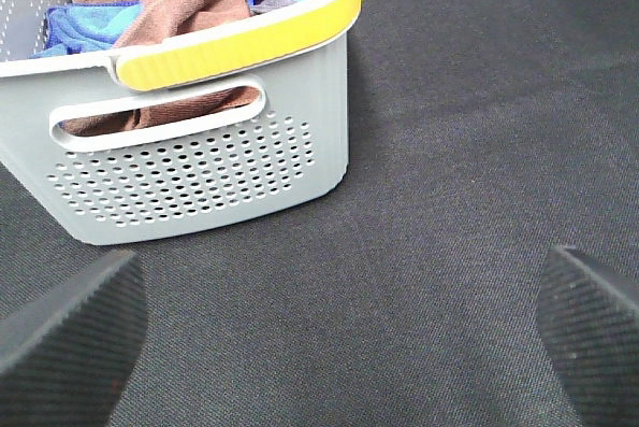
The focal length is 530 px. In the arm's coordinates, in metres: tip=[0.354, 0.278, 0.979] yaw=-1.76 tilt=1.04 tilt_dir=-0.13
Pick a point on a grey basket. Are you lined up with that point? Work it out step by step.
Grey basket: pixel (204, 172)
Spot straight below the gripper: below the image
Error right in the image ≈ -0.107 m
Error up in the image ≈ 0.161 m
Image right, in the arm's axes = (cos(yaw), sin(yaw)) = (cos(-1.76), sin(-1.76)) = (-0.188, -0.982)
Image up, in the arm's axes = (-sin(yaw), cos(yaw)) = (0.982, -0.188)
Move = error right × image right + error up × image up = -0.107 × (-0.188, -0.982) + 0.161 × (0.982, -0.188) = (0.178, 0.075) m
Target = tip + move = (0.354, 0.278) + (0.178, 0.075) = (0.532, 0.353) m
Distance to move = √(0.178² + 0.075²) = 0.193 m
Lined up (within 0.02 m)? 0.193 ≥ 0.02, so no
